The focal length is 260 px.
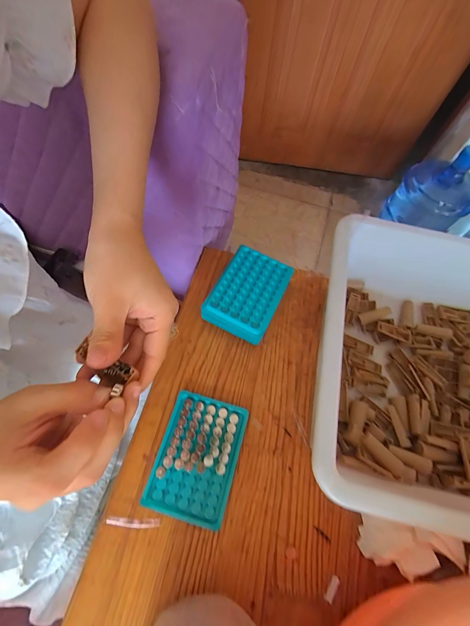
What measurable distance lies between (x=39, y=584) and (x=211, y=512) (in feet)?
0.654

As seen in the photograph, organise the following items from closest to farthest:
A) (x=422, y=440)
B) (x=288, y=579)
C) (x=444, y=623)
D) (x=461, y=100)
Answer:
(x=444, y=623)
(x=288, y=579)
(x=422, y=440)
(x=461, y=100)

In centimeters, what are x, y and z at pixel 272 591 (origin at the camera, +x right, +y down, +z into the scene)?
(4.0, 29.5, 28.0)

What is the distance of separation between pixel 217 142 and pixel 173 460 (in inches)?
15.91

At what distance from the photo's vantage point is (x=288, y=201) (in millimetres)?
1182

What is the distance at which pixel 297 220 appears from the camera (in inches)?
45.64

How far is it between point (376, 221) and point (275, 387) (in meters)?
0.254

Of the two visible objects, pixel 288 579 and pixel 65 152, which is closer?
pixel 288 579

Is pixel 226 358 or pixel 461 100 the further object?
pixel 461 100

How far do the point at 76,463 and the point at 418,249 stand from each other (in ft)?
1.394

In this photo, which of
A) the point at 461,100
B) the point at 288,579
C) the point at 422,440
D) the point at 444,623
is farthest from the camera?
the point at 461,100

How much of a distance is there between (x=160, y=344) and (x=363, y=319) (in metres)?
0.316

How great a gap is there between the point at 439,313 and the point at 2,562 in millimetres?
609

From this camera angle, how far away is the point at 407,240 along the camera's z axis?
34.5 centimetres

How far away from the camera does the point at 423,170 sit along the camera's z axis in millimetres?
827

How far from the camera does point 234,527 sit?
30.1 centimetres

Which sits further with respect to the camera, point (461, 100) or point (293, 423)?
point (461, 100)

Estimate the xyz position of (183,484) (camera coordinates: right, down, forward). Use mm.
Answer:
(-60, 201, 310)

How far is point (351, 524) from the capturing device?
11.96 inches

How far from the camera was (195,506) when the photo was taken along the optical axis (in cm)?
30.2

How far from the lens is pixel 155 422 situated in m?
0.340

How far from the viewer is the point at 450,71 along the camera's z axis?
78.1 centimetres

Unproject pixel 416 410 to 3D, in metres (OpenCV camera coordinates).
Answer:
(0.231, 0.124, 0.337)
